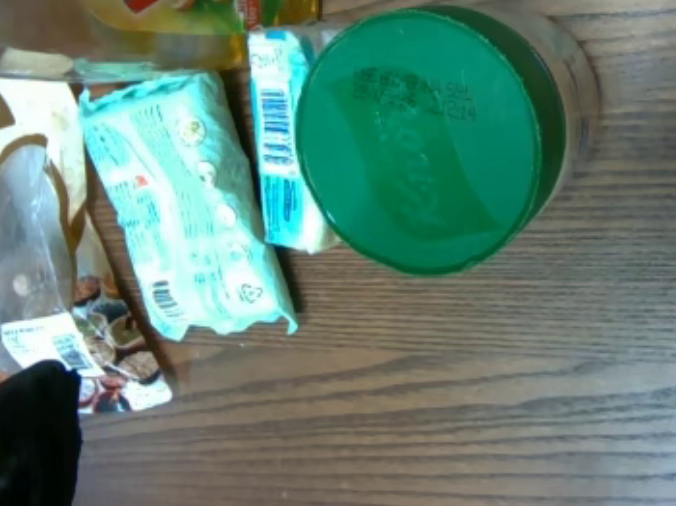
Q: If my eyes are on the teal packet at (284, 47) and I'm where the camera is, should I glance left or right to spot the green lid?
A: right
Q: Suppose a coordinate system puts the green lid at a higher x than the teal packet at (284, 47). Toward which image side, left or right, does x increase?
A: right
